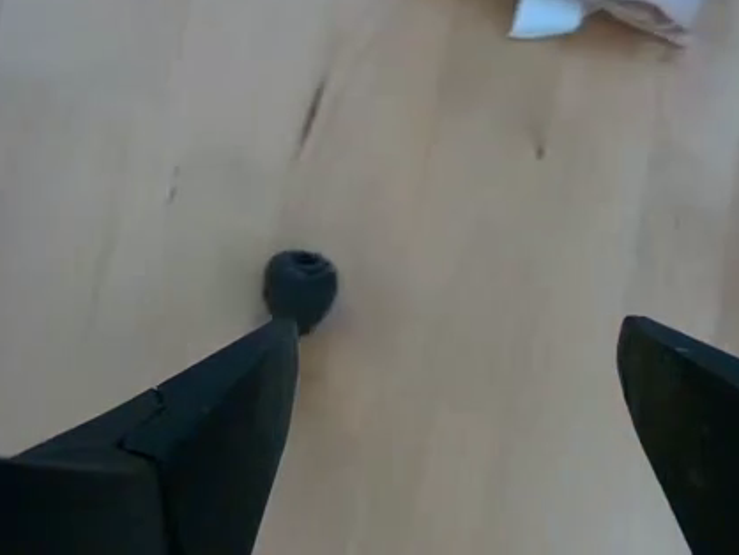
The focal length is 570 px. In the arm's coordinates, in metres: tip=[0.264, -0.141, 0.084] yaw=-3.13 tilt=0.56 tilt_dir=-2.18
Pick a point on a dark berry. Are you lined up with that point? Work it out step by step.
Dark berry: at (297, 283)
Going straight down, the gripper lands at: (329, 323)
Error right in the picture ~ -0.014 m
Error up in the picture ~ 0.013 m
Picture right, in the arm's axes = (cos(yaw), sin(yaw)) = (cos(-3.13), sin(-3.13)) = (-1.000, -0.012)
Picture up, in the arm's axes = (-sin(yaw), cos(yaw)) = (0.012, -1.000)
Move = error right * picture right + error up * picture up = -0.014 * (-1.000, -0.012) + 0.013 * (0.012, -1.000) = (0.014, -0.013) m
New position = tip + move = (0.264, -0.141) + (0.014, -0.013) = (0.278, -0.154) m
Length of the move = sqrt(0.014**2 + (-0.013)**2) = 0.019 m
Lined up (within 0.02 m)? 0.019 < 0.02, so yes
